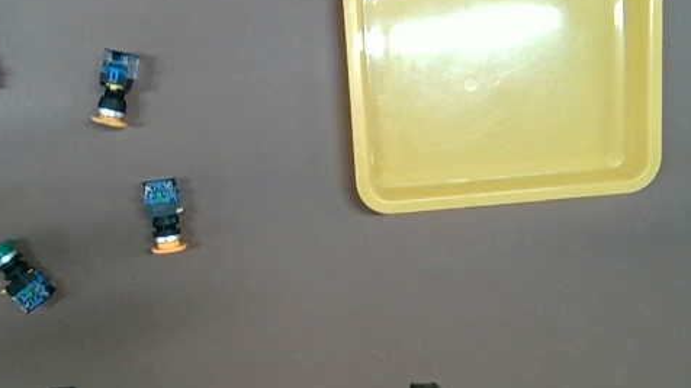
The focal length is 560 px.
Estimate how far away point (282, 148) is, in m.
0.621
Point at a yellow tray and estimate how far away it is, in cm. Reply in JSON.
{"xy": [505, 70], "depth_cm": 61.0}
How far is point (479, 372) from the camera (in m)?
0.657
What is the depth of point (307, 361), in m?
0.655
